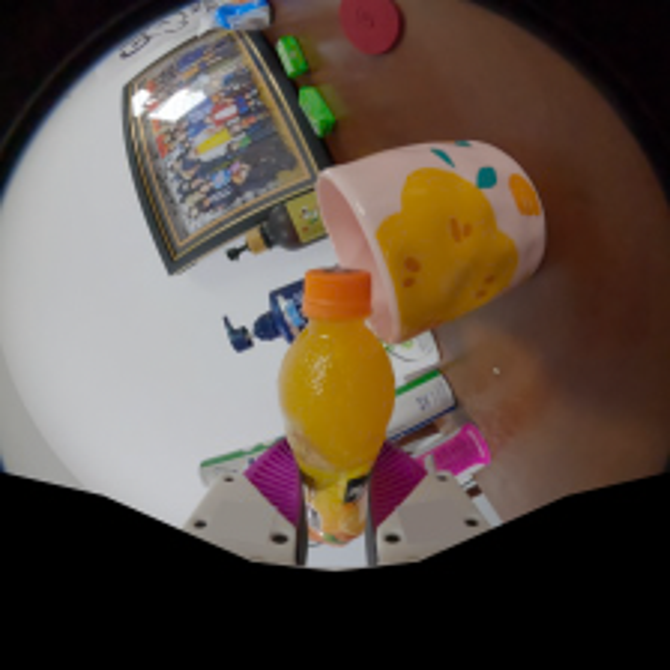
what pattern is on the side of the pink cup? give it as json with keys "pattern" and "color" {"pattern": "large flower", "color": "yellow-orange"}
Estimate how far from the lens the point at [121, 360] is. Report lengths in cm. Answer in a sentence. The point at [121, 360] has a depth from the camera of 50.0 cm.
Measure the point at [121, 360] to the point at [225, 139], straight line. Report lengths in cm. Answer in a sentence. The distance separating the point at [121, 360] and the point at [225, 139] is roughly 57.7 cm.
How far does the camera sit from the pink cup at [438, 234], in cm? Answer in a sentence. Looking through the camera, the pink cup at [438, 234] is about 8.3 cm away.
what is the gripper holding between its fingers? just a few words a bottle with orange liquid
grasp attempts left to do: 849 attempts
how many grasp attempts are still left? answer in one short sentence there are 849 attempts left.
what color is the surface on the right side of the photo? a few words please brown, slightly shiny
